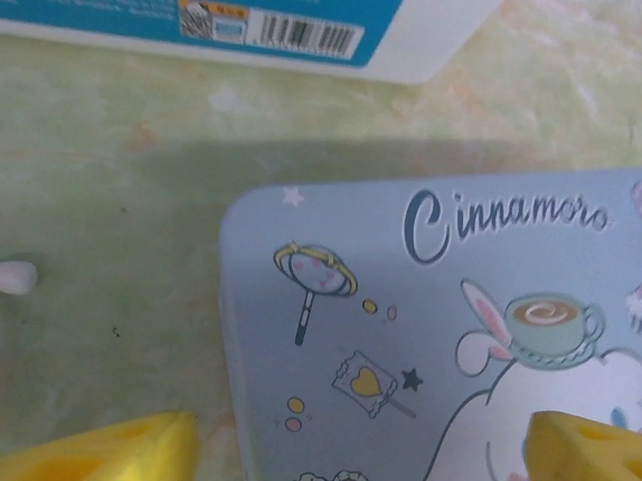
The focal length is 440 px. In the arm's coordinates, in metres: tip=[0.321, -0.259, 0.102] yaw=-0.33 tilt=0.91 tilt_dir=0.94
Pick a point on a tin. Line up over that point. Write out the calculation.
Tin: at (468, 369)
Where the gripper would land: (342, 407)
Error right in the picture ≈ 0.036 m
Error up in the picture ≈ 0.010 m
Picture right, in the arm's axes = (cos(yaw), sin(yaw)) = (cos(-0.33), sin(-0.33)) = (0.946, -0.324)
Picture up, in the arm's axes = (-sin(yaw), cos(yaw)) = (0.324, 0.946)
Move = error right × picture right + error up × picture up = 0.036 × (0.946, -0.324) + 0.010 × (0.324, 0.946) = (0.037, -0.002) m
Goal = tip + move = (0.321, -0.259) + (0.037, -0.002) = (0.358, -0.261) m
Distance to move = √(0.037² + (-0.002)²) = 0.037 m
Lined up already (within 0.02 m)? 0.037 ≥ 0.02, so no
